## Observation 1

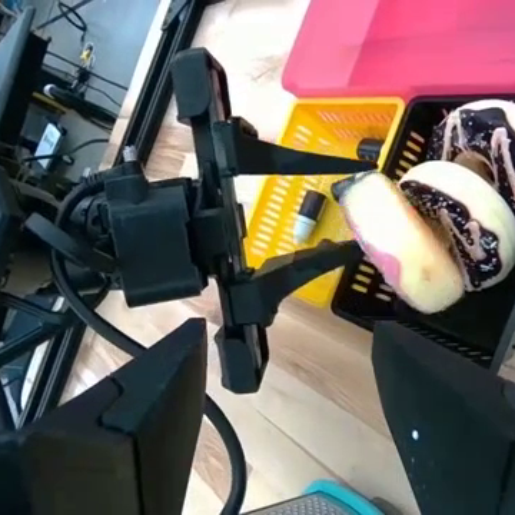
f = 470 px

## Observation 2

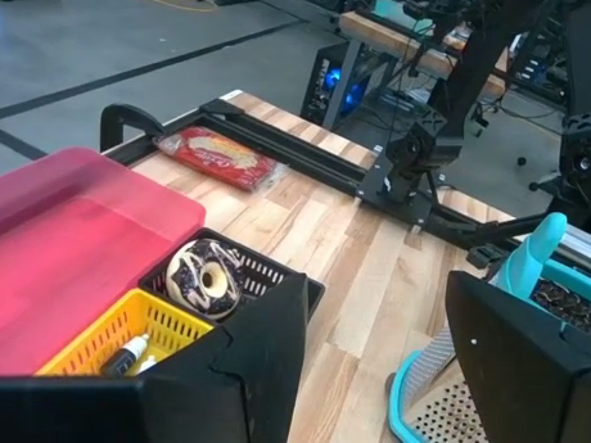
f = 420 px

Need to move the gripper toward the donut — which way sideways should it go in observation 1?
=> Right.
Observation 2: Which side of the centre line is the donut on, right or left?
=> Left.
